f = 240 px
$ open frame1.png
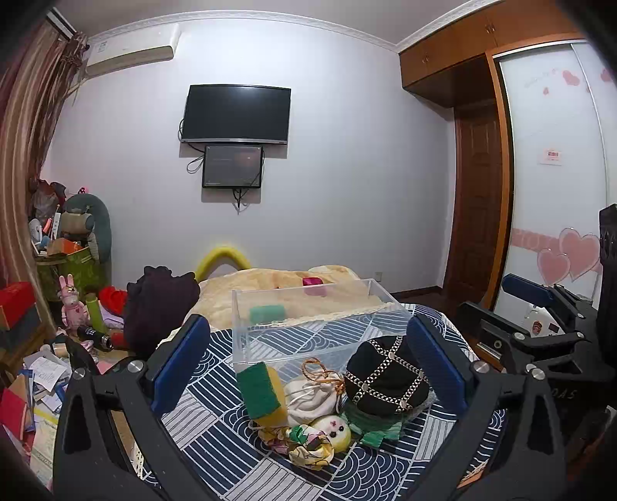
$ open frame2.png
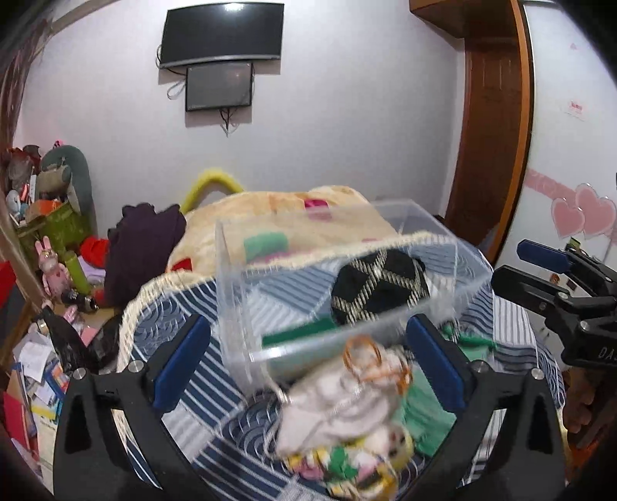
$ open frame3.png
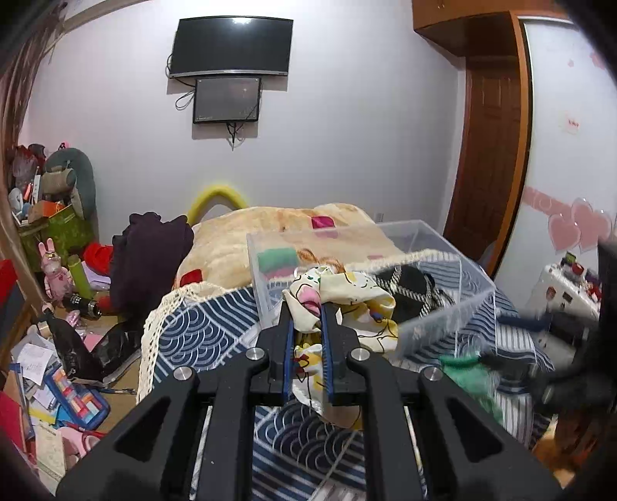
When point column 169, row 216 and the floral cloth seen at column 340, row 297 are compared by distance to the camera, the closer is the floral cloth seen at column 340, row 297.
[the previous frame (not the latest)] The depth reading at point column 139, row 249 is 0.6 meters.
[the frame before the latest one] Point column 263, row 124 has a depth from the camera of 1.3 meters.
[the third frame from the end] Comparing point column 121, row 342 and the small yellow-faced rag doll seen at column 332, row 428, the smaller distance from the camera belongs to the small yellow-faced rag doll seen at column 332, row 428.
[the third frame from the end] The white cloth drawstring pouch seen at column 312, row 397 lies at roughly 0.2 meters from the camera.
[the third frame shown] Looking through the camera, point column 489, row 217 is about 1.6 meters away.
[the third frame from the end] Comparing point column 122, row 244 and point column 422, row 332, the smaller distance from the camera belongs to point column 422, row 332.
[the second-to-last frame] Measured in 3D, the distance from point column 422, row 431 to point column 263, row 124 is 1.6 meters.
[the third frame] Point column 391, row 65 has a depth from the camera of 1.4 meters.
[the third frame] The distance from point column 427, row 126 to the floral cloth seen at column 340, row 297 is 2.2 meters.
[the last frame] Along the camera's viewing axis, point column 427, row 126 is 1.7 meters out.
